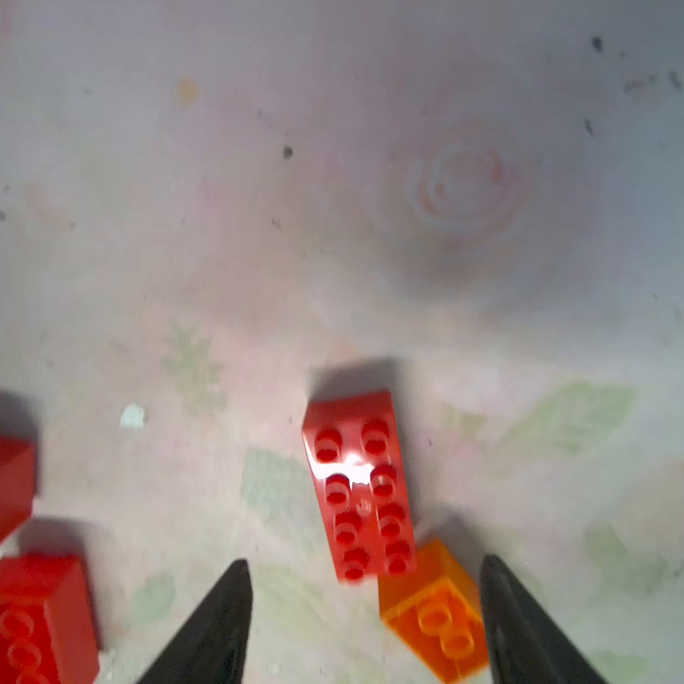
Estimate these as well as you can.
From this vantage point, how far off is the orange brick at (428, 599)? I need it in cm.
15.1
Judging by the image, how wide do you think the studs-up red brick at (348, 431) is? I need it in cm.
3.0
I want to know how far the studs-up red brick at (348, 431) is from the camera. I need it in cm.
12.6
Give me a length estimate for the studs-up red brick at (348, 431). I need it in cm.
6.1
